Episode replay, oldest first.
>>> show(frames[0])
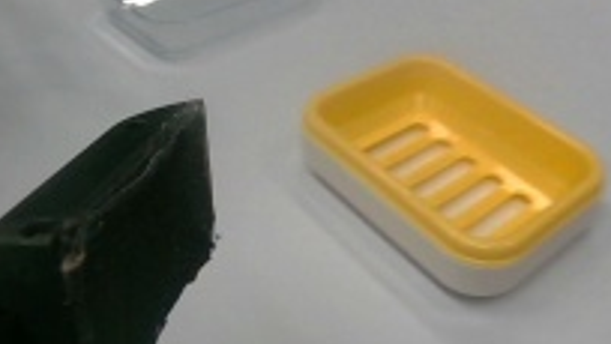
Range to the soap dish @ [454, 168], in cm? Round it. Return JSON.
{"value_cm": 32}
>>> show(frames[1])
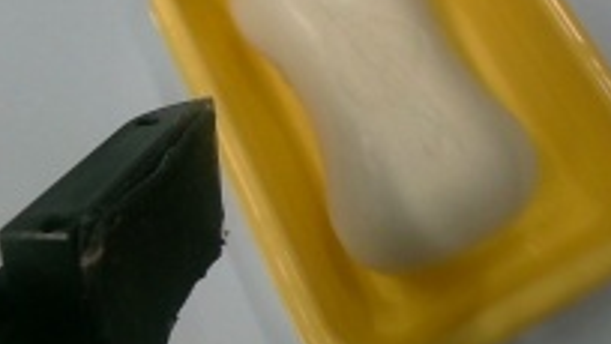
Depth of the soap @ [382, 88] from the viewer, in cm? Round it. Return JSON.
{"value_cm": 15}
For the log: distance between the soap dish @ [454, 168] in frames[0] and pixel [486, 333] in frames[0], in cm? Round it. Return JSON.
{"value_cm": 9}
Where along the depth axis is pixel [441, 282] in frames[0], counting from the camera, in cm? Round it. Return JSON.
{"value_cm": 28}
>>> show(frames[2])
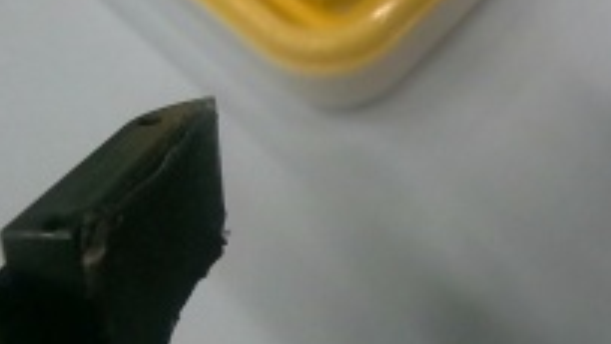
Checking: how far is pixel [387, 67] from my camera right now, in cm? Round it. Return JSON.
{"value_cm": 16}
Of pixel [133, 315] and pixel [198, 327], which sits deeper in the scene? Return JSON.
{"value": "pixel [198, 327]"}
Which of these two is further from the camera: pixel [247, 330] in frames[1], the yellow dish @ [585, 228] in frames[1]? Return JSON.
{"value": "pixel [247, 330] in frames[1]"}
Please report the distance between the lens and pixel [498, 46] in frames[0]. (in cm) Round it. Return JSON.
{"value_cm": 43}
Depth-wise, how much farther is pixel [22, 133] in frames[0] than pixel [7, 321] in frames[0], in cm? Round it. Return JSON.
{"value_cm": 30}
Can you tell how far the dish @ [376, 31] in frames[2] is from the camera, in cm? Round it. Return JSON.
{"value_cm": 15}
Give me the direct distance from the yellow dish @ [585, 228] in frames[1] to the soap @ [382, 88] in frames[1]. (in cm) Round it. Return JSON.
{"value_cm": 6}
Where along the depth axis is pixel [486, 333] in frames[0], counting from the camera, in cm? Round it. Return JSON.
{"value_cm": 26}
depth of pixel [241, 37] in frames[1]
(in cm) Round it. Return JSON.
{"value_cm": 18}
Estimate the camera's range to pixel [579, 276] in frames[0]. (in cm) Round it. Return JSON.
{"value_cm": 28}
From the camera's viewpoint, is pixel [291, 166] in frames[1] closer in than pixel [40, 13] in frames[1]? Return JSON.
{"value": true}
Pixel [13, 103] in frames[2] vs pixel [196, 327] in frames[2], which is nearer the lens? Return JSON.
{"value": "pixel [196, 327] in frames[2]"}
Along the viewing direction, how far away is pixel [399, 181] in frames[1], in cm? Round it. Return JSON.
{"value_cm": 14}
